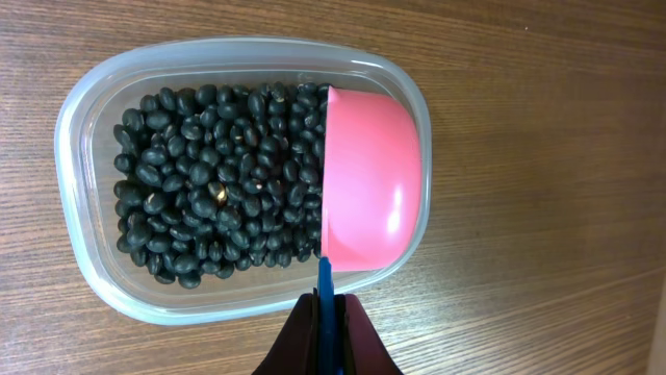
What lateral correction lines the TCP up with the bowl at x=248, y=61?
left: 1.3 inches
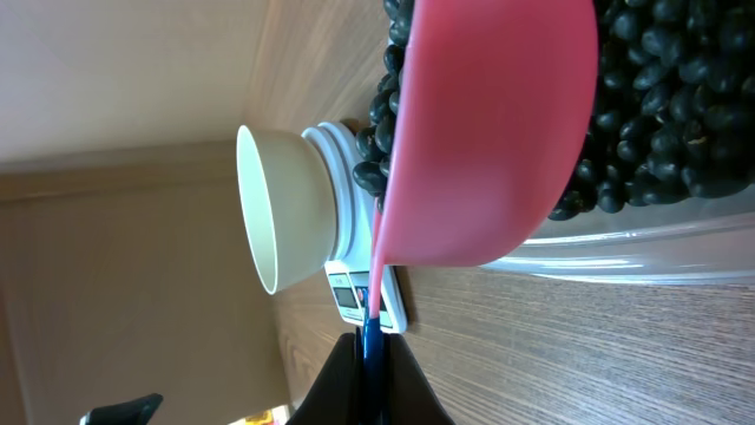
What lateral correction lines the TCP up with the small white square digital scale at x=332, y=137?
left: 1.6 inches
